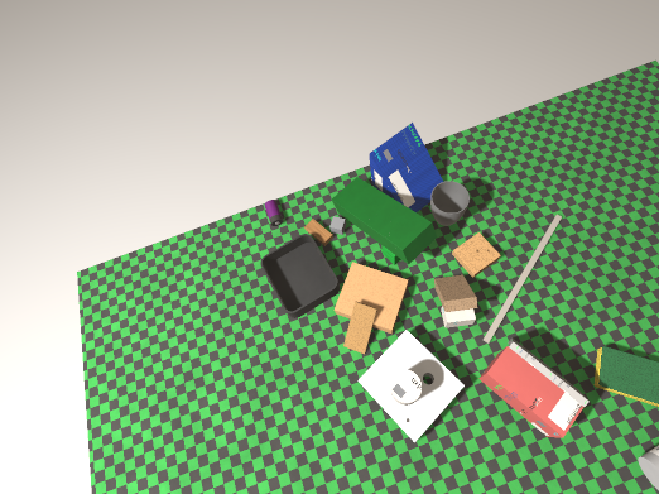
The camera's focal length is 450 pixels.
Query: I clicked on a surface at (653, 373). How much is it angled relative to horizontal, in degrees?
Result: 0 deg
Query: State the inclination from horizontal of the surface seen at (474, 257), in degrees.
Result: 2 deg
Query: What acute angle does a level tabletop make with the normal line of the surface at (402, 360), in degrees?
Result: 90 deg
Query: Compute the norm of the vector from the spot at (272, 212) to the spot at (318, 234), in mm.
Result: 108 mm
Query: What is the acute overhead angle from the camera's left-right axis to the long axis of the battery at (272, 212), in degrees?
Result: 69 deg
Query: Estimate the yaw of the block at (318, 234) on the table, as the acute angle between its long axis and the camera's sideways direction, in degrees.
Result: 44 deg
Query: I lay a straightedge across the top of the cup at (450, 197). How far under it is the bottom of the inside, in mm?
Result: 78 mm
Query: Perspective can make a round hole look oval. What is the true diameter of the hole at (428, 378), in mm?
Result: 18 mm
